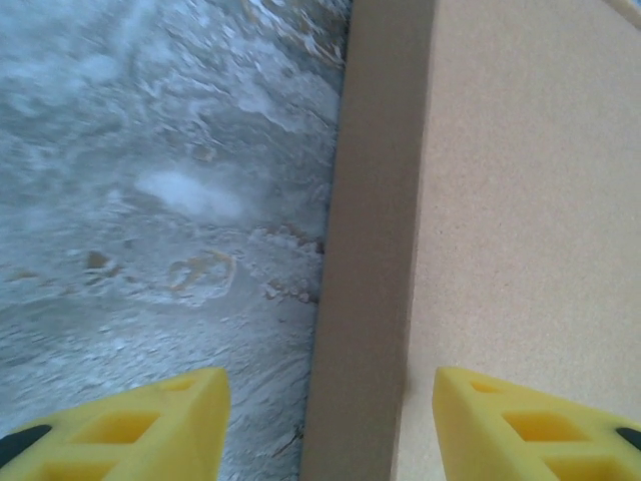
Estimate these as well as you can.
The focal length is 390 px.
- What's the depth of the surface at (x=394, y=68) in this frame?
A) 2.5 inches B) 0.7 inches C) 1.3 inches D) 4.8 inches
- D
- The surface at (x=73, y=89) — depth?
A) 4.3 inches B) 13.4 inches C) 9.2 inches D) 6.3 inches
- A
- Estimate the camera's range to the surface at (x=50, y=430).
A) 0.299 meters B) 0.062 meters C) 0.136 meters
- B
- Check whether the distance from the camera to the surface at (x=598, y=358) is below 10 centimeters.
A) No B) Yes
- A
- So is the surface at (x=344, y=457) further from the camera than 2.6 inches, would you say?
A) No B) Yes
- B
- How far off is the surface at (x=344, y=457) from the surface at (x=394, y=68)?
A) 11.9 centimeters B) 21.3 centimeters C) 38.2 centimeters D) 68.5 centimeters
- A
